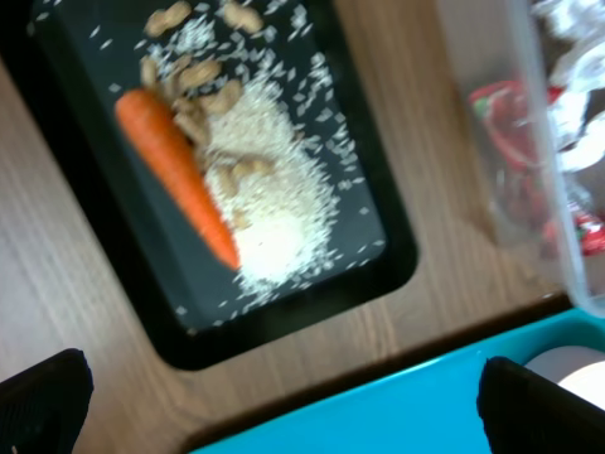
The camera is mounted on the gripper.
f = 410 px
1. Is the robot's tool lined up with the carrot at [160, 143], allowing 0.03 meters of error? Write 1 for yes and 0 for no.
0
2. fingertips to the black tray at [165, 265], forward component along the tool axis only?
about 18.3 centimeters
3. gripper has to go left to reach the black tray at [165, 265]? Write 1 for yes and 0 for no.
1
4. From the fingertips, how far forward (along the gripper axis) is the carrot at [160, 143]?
about 17.9 centimeters
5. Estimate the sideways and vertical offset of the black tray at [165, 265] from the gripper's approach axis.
8.7 centimeters left and 8.2 centimeters down
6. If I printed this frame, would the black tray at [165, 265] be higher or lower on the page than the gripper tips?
higher
